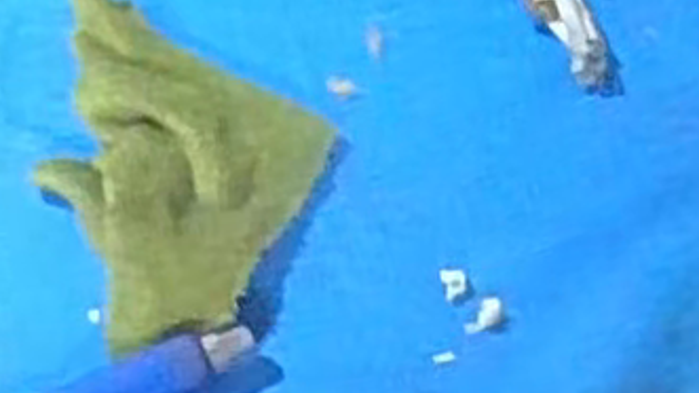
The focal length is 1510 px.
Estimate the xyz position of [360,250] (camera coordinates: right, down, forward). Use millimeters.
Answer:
(4, 18, 508)

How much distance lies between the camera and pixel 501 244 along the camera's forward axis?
50.6cm

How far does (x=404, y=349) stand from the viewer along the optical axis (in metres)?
0.478

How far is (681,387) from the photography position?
464mm

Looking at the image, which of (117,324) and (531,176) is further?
(531,176)

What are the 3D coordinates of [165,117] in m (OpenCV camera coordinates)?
(-0.062, -0.027, 0.520)

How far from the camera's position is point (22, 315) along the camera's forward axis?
501 mm

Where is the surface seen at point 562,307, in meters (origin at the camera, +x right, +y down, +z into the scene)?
(0.069, 0.036, 0.487)

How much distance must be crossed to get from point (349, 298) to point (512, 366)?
0.059 metres

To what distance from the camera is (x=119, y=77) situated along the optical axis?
0.541 metres

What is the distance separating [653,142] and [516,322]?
9.6 centimetres

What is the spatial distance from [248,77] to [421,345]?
144mm

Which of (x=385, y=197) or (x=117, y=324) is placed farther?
(x=385, y=197)

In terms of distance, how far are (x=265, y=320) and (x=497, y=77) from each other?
0.136 meters

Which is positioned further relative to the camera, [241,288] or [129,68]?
[129,68]

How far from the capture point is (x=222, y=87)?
545mm

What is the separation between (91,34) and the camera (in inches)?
22.20

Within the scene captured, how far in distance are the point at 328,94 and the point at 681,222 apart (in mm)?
139

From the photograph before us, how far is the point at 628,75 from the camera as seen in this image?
56.2cm

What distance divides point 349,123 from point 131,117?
0.257 feet

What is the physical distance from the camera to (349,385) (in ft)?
1.543
